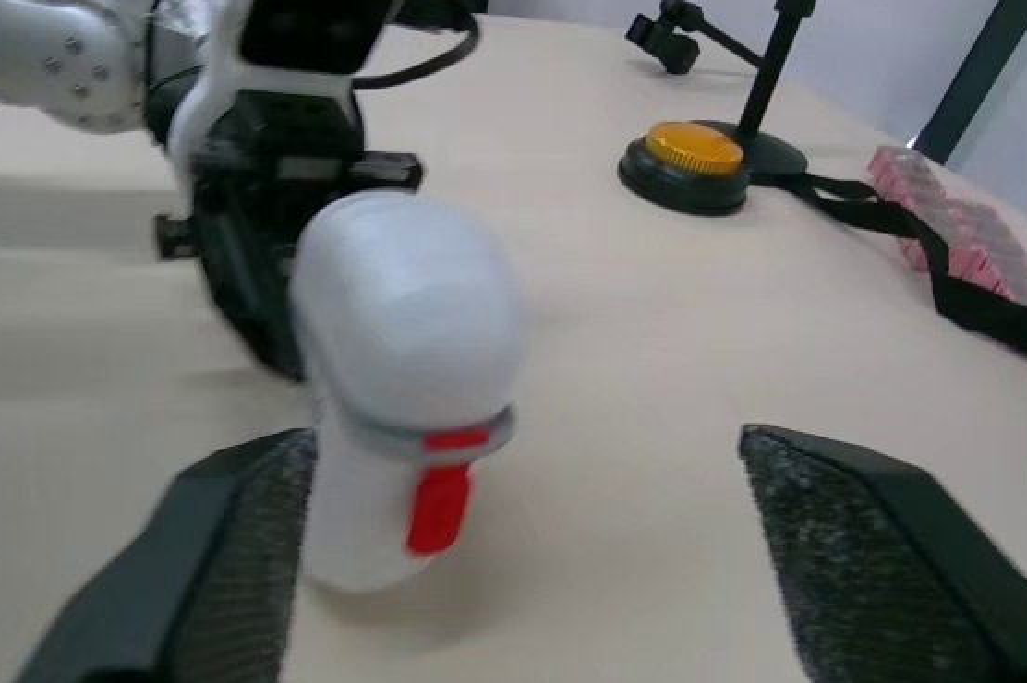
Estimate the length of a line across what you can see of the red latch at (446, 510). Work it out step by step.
Physical span ~ 1.3 cm
Edges: (412, 505), (465, 513)
Span in the image = sqrt((465 - 412)**2 + (513 - 505)**2) = 54 px
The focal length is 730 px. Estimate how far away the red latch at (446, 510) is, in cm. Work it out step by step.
Depth = focal length * physical span / span in the image = 730 * 1.3 / 54 = 17.6 cm
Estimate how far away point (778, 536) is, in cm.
9.2
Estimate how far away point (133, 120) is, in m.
0.282
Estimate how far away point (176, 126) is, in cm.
22.9
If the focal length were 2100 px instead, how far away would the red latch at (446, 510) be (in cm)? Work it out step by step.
Depth = focal length * physical span / span in the image = 2100 * 1.3 / 54 = 50.6 cm
